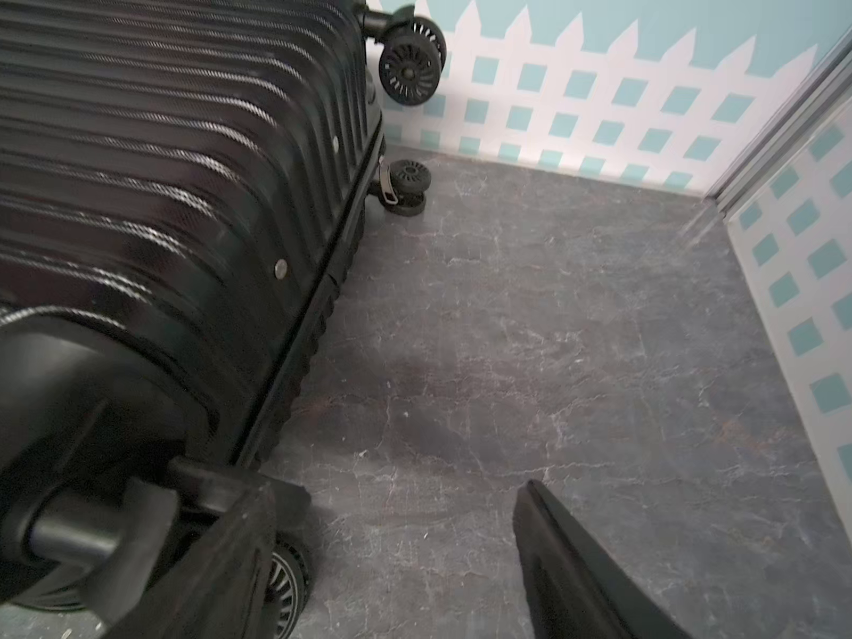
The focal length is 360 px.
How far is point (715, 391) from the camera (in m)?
0.34
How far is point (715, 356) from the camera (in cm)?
36.2
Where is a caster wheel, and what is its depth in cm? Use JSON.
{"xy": [408, 63], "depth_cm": 36.4}
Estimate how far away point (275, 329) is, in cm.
21.4
